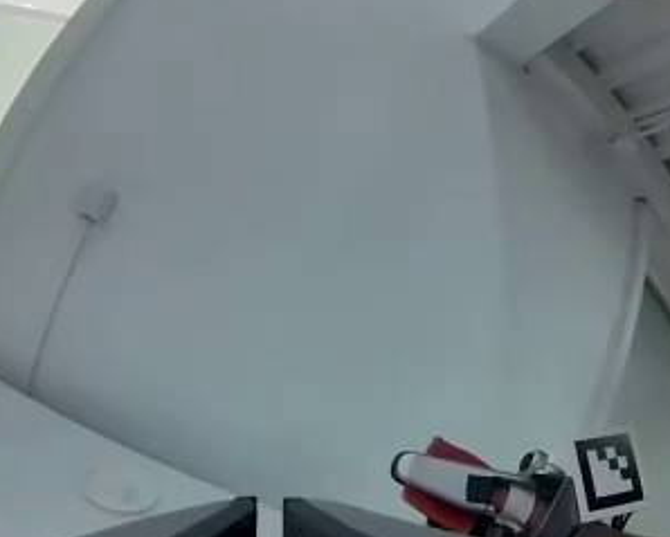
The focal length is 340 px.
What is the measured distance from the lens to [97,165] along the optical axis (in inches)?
28.68

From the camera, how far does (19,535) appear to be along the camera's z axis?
21.4 centimetres

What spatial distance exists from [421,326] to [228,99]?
82.5cm

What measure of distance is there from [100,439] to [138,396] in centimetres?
15.7

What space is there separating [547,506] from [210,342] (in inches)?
29.36

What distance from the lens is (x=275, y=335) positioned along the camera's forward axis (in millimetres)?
833

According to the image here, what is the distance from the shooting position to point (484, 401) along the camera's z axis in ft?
3.452

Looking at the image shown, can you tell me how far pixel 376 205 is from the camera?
970 millimetres

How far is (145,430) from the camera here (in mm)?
686

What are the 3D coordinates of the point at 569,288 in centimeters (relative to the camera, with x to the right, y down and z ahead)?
(92.4, 4.5, 124.8)

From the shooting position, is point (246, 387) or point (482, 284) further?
point (482, 284)

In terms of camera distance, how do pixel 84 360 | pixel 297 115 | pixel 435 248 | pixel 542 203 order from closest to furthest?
pixel 84 360, pixel 297 115, pixel 435 248, pixel 542 203

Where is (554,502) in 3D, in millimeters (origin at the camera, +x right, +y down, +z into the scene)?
(169, 158, 195)

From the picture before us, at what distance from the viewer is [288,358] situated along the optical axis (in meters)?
0.838

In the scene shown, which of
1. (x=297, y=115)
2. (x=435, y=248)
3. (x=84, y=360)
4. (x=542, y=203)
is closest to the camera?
(x=84, y=360)

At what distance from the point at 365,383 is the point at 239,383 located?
34.9 cm

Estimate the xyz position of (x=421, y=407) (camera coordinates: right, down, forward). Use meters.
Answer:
(0.272, 0.408, 0.964)

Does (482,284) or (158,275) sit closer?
(158,275)

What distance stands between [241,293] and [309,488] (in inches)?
22.97

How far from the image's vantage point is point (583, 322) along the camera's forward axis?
1.273 meters

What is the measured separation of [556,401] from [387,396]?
792 mm

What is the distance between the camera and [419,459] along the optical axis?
240 mm
